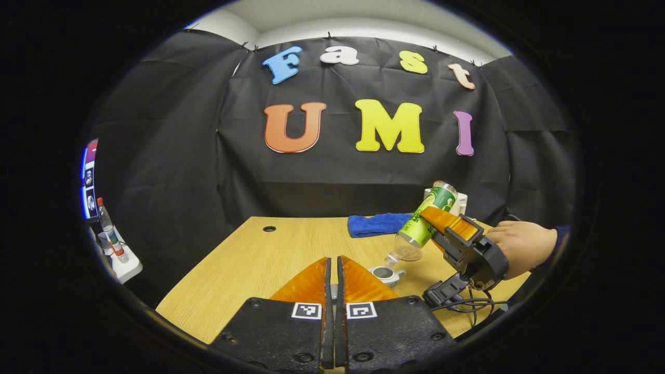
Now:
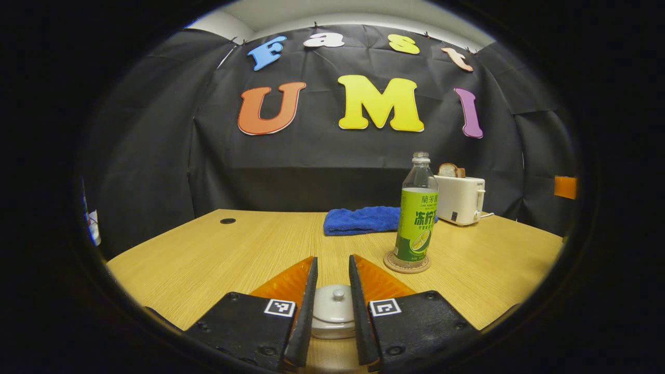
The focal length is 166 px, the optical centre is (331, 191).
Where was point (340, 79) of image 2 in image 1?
[356, 103]
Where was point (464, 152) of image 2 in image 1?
[455, 168]
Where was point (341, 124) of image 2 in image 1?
[357, 147]
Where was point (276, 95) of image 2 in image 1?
[299, 114]
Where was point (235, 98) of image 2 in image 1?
[257, 113]
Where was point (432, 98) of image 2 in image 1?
[433, 121]
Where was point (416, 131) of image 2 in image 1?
[418, 152]
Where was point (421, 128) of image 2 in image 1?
[421, 149]
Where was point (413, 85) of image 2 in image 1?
[419, 109]
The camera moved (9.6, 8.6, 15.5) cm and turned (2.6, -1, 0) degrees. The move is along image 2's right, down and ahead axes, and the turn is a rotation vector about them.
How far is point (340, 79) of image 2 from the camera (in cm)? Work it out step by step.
In image 1: (356, 103)
Lens distortion: too large to triangulate
Depth ≈ 55.1 cm
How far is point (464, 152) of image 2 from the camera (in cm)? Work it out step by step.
In image 1: (455, 168)
Lens distortion: too large to triangulate
Depth ≈ 53.5 cm
